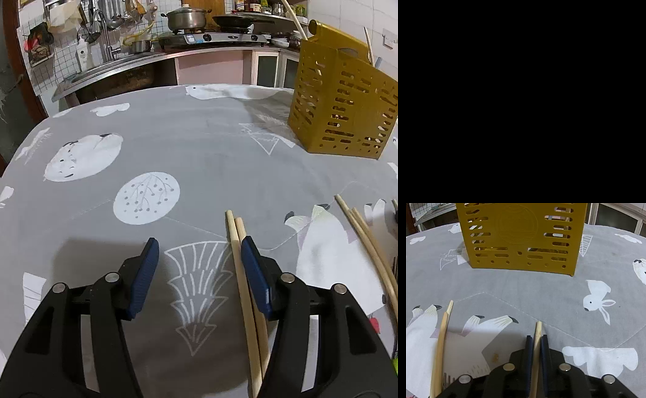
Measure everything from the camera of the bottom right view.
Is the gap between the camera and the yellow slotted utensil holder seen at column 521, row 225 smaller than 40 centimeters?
Yep.
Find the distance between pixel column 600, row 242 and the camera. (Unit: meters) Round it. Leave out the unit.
0.24
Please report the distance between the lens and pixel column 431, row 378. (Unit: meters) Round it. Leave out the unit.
0.10
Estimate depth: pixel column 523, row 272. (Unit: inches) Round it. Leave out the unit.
7
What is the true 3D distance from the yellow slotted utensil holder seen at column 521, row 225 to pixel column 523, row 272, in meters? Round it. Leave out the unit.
0.06
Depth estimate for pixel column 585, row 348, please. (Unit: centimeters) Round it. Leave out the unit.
12
